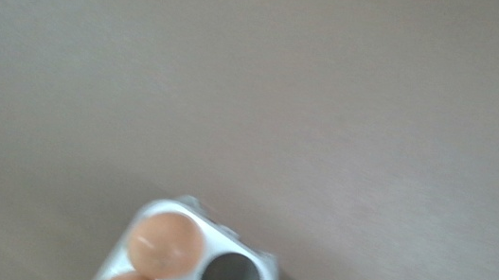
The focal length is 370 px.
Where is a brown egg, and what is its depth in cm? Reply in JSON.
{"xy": [166, 244], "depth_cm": 22.6}
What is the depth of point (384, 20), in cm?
27.8
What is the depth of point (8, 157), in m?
0.29
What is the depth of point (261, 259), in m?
0.25
